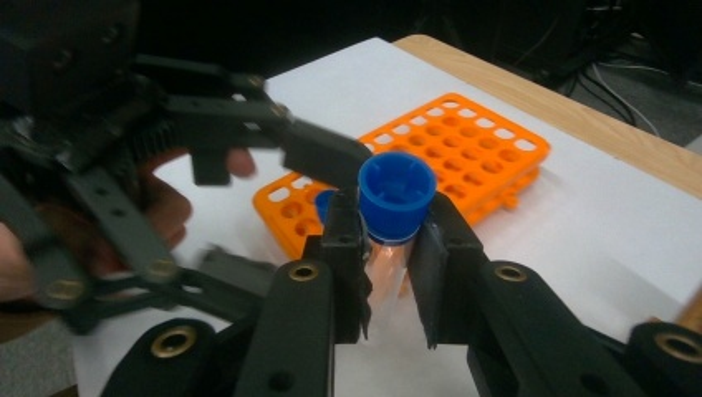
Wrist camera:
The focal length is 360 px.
<question>Is the spot at column 538, row 177 more distant from the camera than 7.6 inches? True or false?</question>
<answer>True.</answer>
<question>Is the spot at column 320, row 176 more distant from the camera than 15 inches? True or false?</question>
<answer>False.</answer>
<question>Is the spot at column 96, row 293 more distant from the camera than 2 inches? True or false?</question>
<answer>True.</answer>
<question>Is the spot at column 485, row 285 more distant from the camera than 5.8 inches? True or false?</question>
<answer>False.</answer>
<question>Is the spot at column 674, row 136 more distant from the camera than 80 inches? True or false?</question>
<answer>False.</answer>
<question>Is the spot at column 260, row 22 more distant from the camera than 69 inches? True or false?</question>
<answer>False.</answer>
<question>camera to the spot at column 581, row 53 distance pls</question>
<answer>Approximately 60.9 inches.</answer>
